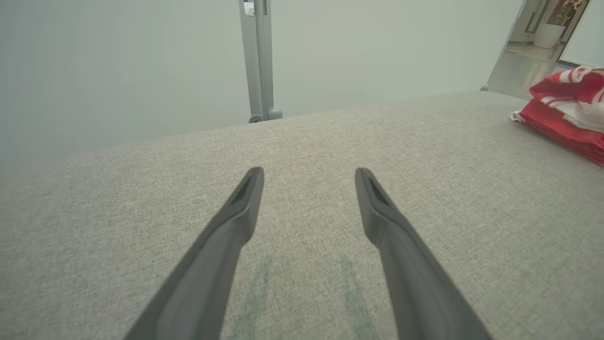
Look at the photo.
The image puts the spot at (278, 282) at a depth of 12.6cm.
Looking through the camera, the spot at (93, 304) is about 11.1cm away.
From the lens, the spot at (184, 212) is about 16.3cm away.
Comparing the spot at (303, 201) with the spot at (126, 122), the nearer to the camera is the spot at (303, 201).
The spot at (278, 35) sits 54.1cm from the camera.
The distance from the camera to the spot at (76, 116) is 44.5cm.
